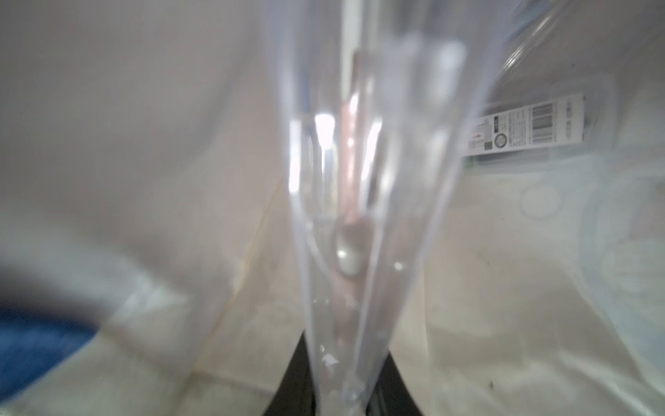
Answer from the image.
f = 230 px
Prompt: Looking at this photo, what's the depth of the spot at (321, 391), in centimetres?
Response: approx. 7.1 cm

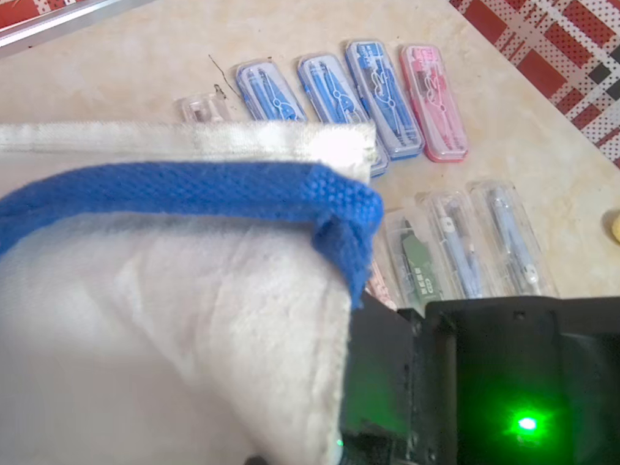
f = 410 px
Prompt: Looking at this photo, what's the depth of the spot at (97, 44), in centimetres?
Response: approx. 45.3 cm

